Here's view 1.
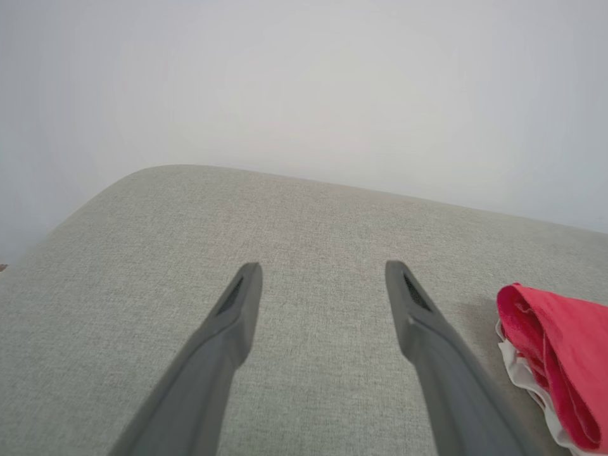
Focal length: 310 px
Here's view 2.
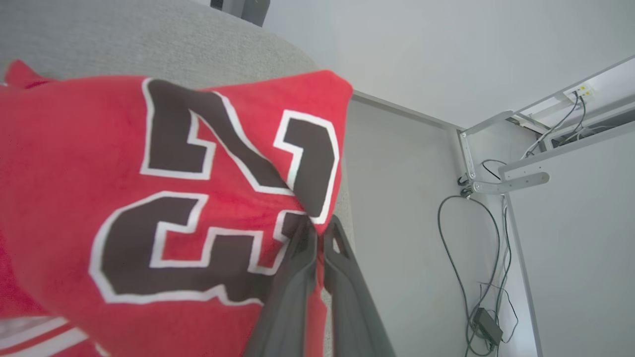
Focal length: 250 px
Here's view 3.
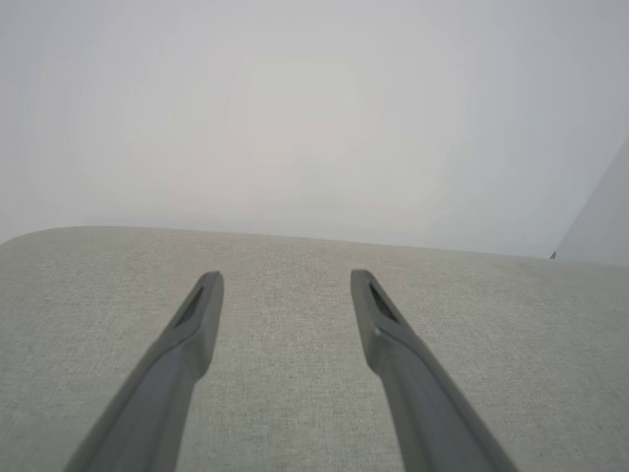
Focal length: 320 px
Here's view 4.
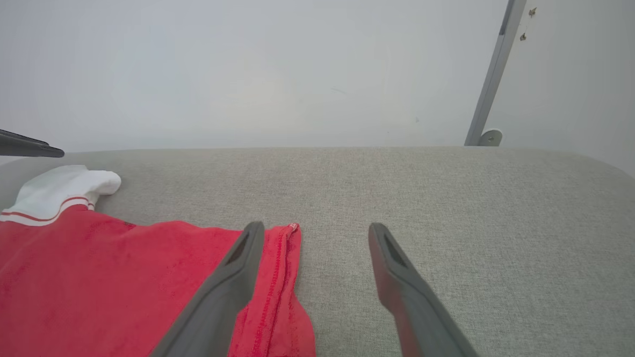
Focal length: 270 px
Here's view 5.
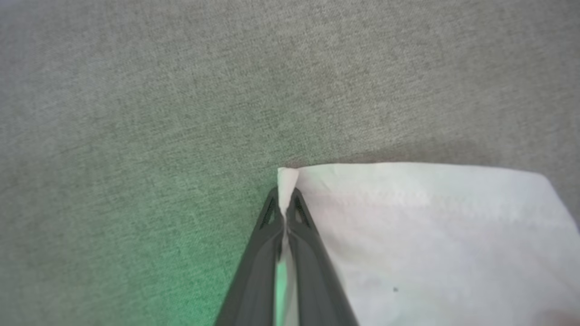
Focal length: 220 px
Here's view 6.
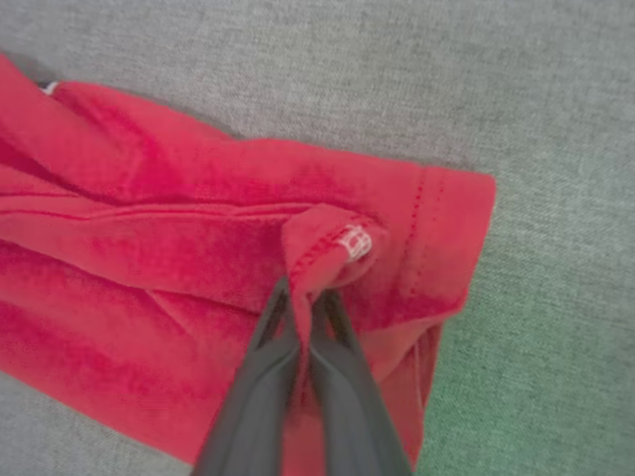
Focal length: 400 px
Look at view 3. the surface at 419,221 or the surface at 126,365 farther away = surface at 419,221
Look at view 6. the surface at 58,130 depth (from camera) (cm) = 12.3
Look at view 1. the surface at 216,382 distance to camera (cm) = 6.8
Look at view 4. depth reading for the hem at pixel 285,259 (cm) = 22.9
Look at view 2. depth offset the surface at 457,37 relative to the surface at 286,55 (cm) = 31.9
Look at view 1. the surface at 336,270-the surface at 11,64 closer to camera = surface at 336,270
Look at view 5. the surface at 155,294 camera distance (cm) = 9.9
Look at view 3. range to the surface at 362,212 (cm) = 60.9
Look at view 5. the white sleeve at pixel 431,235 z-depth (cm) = 8.9
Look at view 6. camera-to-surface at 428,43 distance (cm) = 12.5
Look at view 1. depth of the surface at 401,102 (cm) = 51.7
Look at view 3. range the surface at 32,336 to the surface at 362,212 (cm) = 50.8
